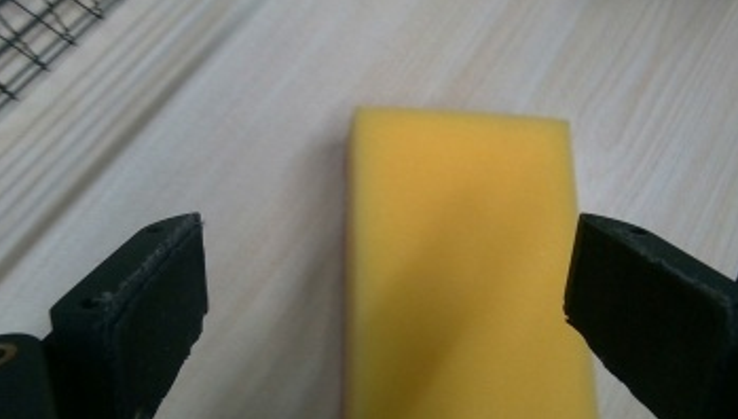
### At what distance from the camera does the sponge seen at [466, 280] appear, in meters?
0.133 m

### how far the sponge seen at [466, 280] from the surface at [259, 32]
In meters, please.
0.116 m

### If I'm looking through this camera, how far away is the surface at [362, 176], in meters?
0.135 m

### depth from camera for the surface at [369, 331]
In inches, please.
4.9 in

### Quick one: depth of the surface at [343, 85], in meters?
0.171 m

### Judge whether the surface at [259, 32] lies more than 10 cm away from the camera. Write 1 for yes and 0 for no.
1

